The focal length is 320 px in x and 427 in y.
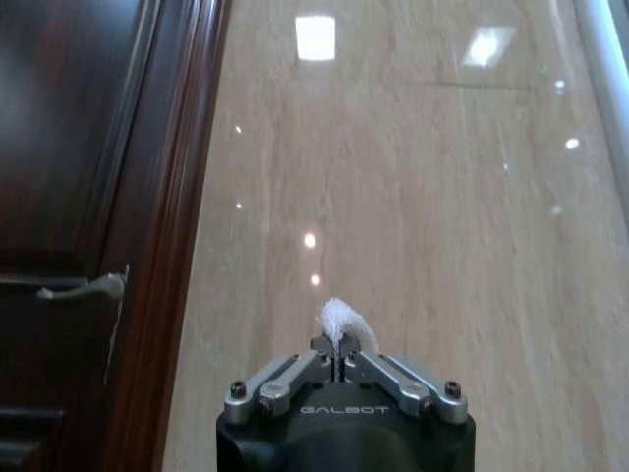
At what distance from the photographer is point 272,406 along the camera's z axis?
0.13 m

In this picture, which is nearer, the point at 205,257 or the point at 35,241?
the point at 205,257

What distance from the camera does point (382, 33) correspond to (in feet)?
1.48

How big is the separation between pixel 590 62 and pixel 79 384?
0.75m

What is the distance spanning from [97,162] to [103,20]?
24.9 cm

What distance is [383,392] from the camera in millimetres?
144

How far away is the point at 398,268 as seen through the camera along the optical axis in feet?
1.15

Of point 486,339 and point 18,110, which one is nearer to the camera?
point 486,339

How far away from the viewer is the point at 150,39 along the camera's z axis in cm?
59.1

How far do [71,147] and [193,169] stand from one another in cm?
31.0

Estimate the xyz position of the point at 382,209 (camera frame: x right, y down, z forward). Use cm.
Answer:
(7.9, -2.7, 37.2)

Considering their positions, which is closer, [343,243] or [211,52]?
[343,243]

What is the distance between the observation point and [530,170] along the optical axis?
1.248ft

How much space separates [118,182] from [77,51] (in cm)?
24.9

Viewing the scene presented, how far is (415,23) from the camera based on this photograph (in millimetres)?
455

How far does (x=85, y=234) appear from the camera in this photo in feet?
1.57

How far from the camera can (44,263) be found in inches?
18.40

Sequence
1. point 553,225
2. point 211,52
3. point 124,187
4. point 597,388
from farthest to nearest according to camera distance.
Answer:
1. point 124,187
2. point 211,52
3. point 553,225
4. point 597,388

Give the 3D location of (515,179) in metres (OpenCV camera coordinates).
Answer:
(0.240, -0.054, 0.378)

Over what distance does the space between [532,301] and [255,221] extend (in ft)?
1.02

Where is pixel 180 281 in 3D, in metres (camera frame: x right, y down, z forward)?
(-0.144, 0.033, 0.340)

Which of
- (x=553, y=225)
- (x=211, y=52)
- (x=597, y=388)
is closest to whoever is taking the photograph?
(x=597, y=388)

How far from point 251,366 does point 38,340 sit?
329 mm
